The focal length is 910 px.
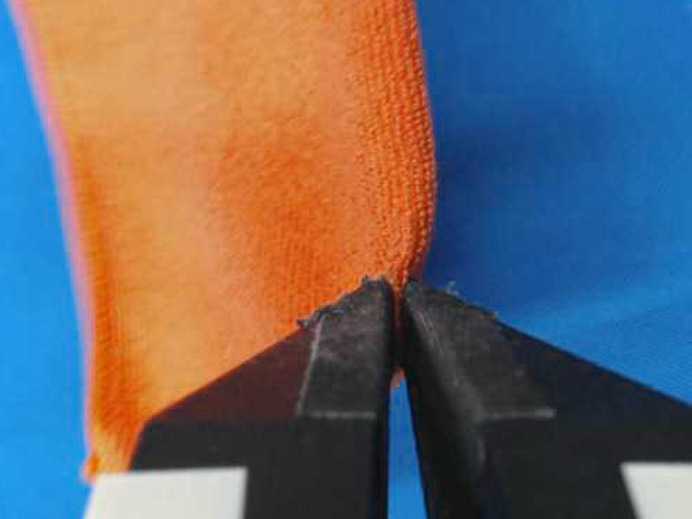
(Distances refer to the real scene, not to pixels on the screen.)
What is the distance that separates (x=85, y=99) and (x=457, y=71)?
117 mm

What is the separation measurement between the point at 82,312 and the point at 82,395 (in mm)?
26

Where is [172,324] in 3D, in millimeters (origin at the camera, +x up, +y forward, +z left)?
(-18, 260, 49)

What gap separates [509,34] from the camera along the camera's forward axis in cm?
29.7

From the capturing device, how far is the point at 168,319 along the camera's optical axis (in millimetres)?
261

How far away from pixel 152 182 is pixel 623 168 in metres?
0.144

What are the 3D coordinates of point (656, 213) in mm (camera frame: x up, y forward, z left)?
(14, 281, -95)

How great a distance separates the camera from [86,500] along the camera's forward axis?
0.888 feet

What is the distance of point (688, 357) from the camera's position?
0.887ft

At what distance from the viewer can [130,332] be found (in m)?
0.265

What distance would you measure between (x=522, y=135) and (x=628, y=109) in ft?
0.113

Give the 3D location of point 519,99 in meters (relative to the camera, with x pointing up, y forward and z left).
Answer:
(0.051, 0.292, -0.055)

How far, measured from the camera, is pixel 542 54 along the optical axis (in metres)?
0.295

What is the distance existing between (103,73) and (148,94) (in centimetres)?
1.9

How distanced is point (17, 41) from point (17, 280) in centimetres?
8.3

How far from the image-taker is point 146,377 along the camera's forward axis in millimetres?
260

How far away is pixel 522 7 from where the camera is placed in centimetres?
29.9

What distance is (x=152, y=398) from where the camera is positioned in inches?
10.17
